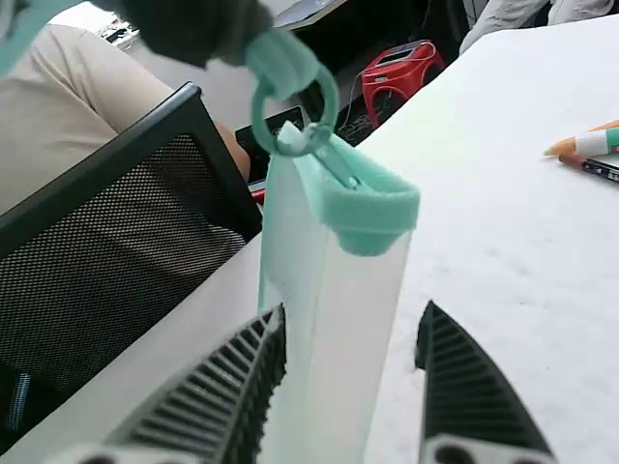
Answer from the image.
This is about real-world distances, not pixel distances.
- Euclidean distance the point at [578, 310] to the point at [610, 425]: 71 mm
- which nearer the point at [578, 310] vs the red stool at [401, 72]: The point at [578, 310]
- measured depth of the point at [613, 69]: 425 mm
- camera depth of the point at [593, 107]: 395 mm
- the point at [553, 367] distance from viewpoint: 238 mm
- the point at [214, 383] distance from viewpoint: 99 mm
